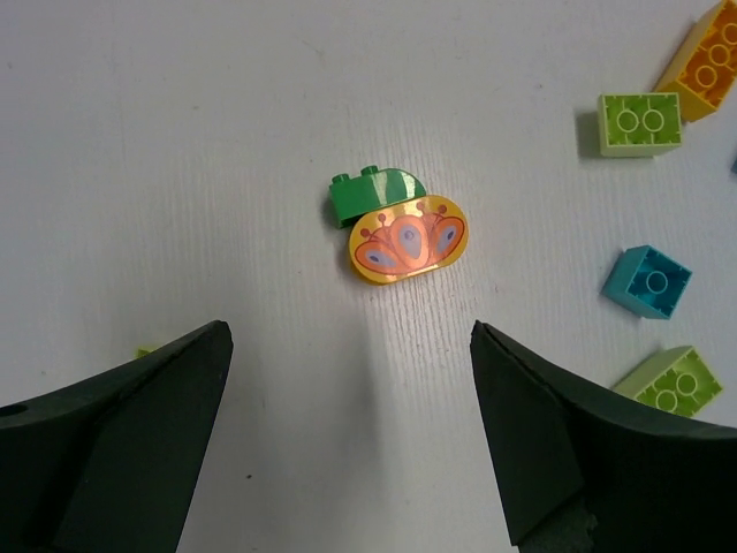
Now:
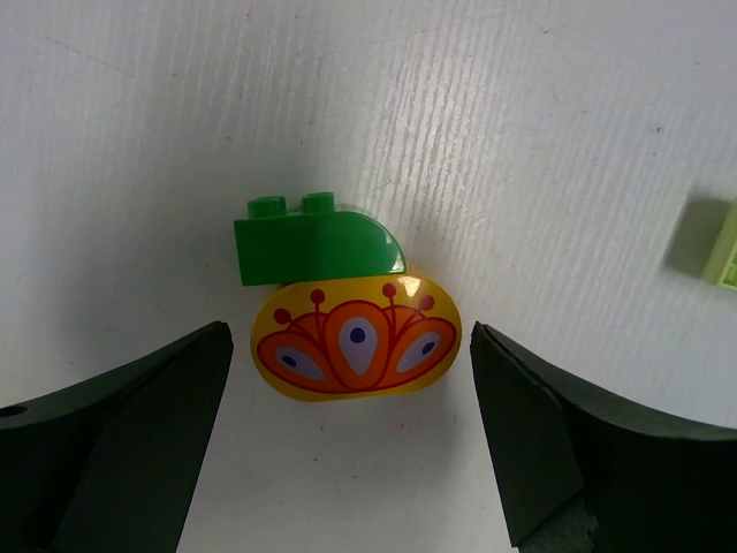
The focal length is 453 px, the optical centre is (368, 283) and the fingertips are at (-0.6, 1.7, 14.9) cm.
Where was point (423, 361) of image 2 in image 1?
[449, 244]
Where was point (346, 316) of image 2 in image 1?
[400, 225]
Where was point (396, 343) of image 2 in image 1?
[431, 236]
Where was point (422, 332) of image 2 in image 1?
[444, 226]
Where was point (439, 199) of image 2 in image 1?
[436, 158]
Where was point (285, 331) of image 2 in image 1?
[368, 241]
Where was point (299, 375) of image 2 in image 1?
[382, 266]
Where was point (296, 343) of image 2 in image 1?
[376, 247]
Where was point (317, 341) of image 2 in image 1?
[387, 243]
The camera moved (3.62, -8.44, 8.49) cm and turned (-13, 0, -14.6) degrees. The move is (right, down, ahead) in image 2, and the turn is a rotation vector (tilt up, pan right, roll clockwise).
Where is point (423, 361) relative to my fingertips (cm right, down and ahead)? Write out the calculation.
Same point in image 1: (449, 244)
Lens distortion: small
Without the rotation = (449, 244) rotated by (13, 0, 14.6) degrees = (473, 161)
Parallax in y = 161 − 361 = -200 px
Pixels from centre = 161 − 283 = -122 px
Depth = (focal length × move down − pixels from centre × move ahead) / parallax = (453 × (-8.44) − (-122) × 8.49) / (-200) = (-3823.32 − (-1035.78)) / (-200) = -2787.54 / (-200) = 13.9 cm
Right of the camera = (x − centre x) × depth / focal length = (423 − 368) × 13.9 / 453 = 1.7 cm
Down from the camera = (y − centre y) × depth / focal length = (361 − 283) × 13.9 / 453 = 2.4 cm
Offset = (right, down, depth) − fingertips = (1.7, 2.4, 13.9) − (-0.6, 1.7, 14.9) = (2.3, 0.7, -1.0) cm
Would the fingertips close on that exact spot? maybe
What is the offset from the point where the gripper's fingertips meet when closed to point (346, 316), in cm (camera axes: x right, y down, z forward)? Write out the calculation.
Same point in image 1: (400, 225)
Lens distortion: small
Without the rotation = (400, 225) rotated by (13, 0, 14.6) degrees = (430, 127)
Parallax in y = 127 − 316 = -189 px
Pixels from centre = 127 − 283 = -156 px
Depth = (focal length × move down − pixels from centre × move ahead) / parallax = (453 × (-8.44) − (-156) × 8.49) / (-189) = (-3823.32 − (-1324.44)) / (-189) = -2498.88 / (-189) = 13.2 cm
Right of the camera = (x − centre x) × depth / focal length = (346 − 368) × 13.2 / 453 = -0.6 cm
Down from the camera = (y − centre y) × depth / focal length = (316 − 283) × 13.2 / 453 = 1.0 cm
Offset = (right, down, depth) − fingertips = (-0.6, 1.0, 13.2) − (-0.6, 1.7, 14.9) = (0.0, -0.7, -1.7) cm
Would the fingertips close on that exact spot? maybe
